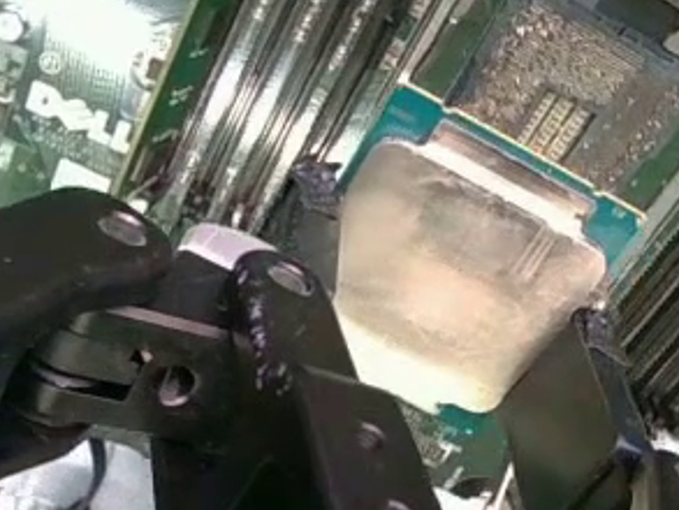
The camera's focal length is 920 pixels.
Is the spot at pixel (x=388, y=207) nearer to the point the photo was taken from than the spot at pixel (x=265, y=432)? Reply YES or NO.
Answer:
NO.
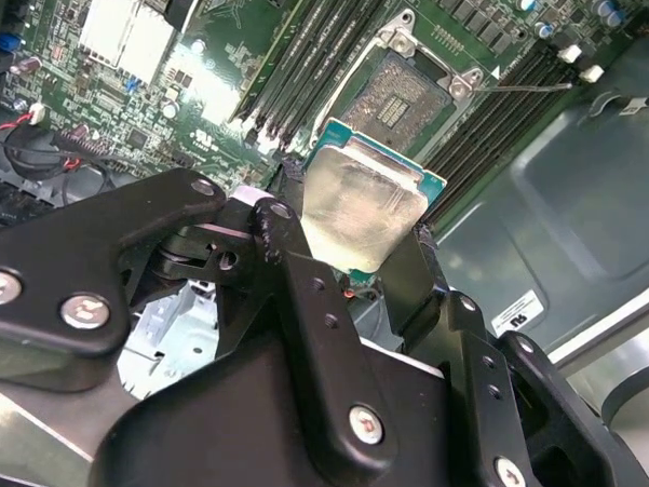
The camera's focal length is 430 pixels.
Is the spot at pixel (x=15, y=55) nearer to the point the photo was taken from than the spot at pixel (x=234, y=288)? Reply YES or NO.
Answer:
NO.
